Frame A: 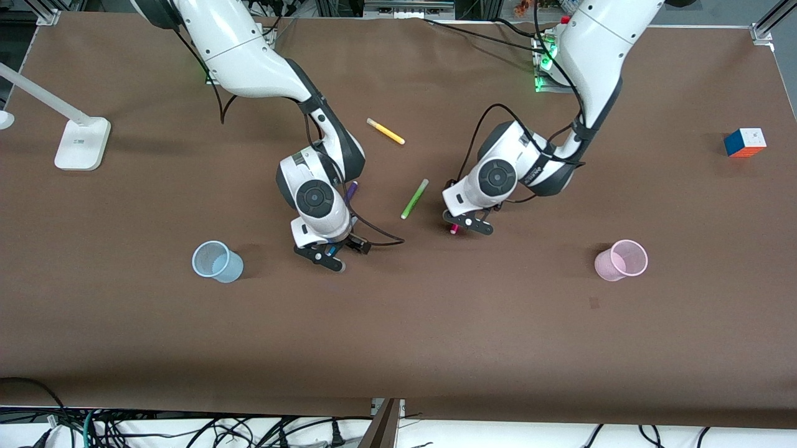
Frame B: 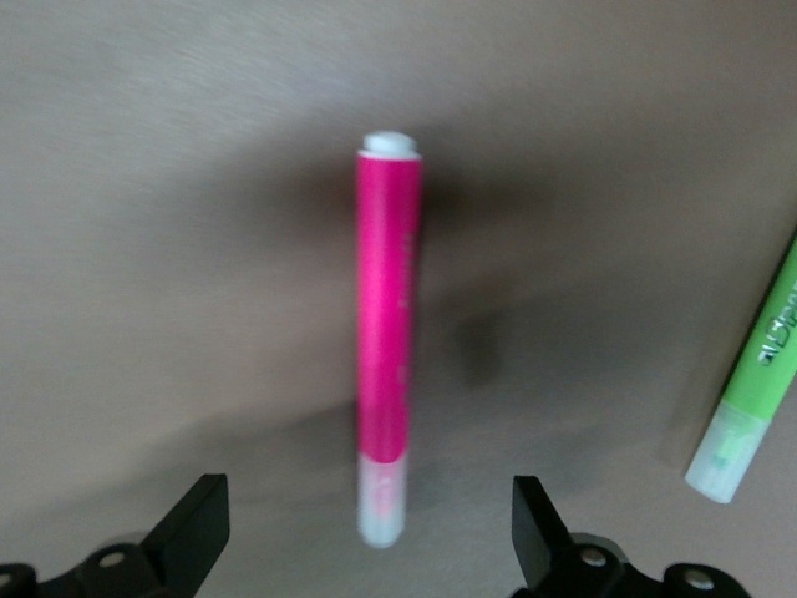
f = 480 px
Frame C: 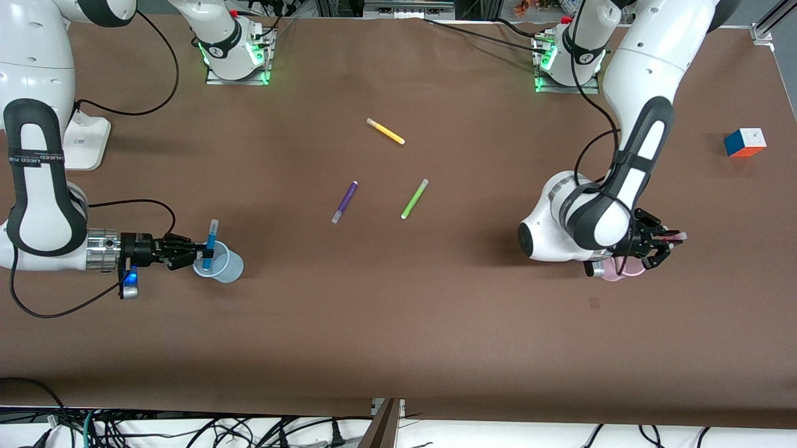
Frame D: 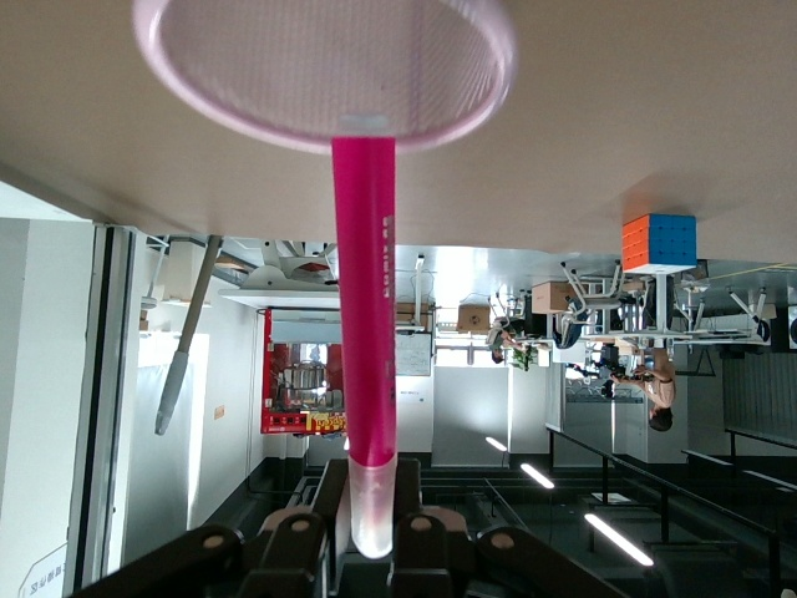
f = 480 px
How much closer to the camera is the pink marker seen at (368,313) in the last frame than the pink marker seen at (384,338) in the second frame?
2.9 cm
